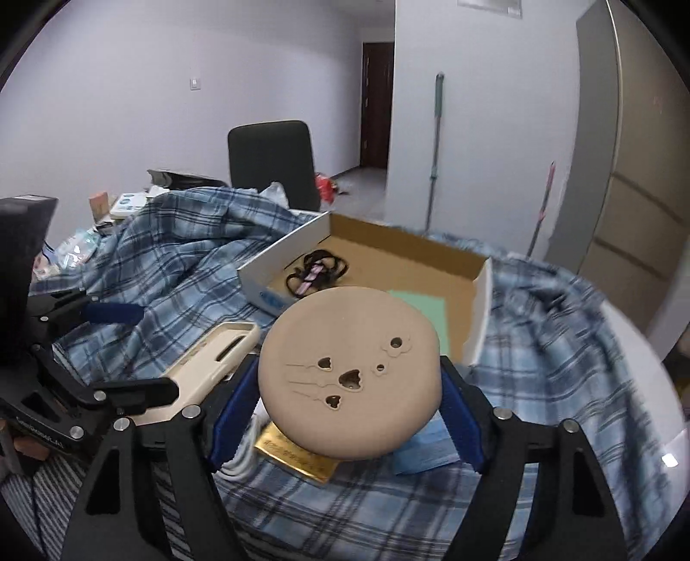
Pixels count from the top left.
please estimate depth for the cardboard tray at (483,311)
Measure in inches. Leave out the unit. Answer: 9.2
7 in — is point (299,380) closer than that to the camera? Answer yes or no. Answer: yes
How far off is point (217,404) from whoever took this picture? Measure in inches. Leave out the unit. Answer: 3.1
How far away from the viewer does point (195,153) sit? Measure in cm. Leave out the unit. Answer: 145.9
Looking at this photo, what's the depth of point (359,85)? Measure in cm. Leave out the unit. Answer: 312.7
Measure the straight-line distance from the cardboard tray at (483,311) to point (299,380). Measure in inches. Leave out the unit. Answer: 8.0
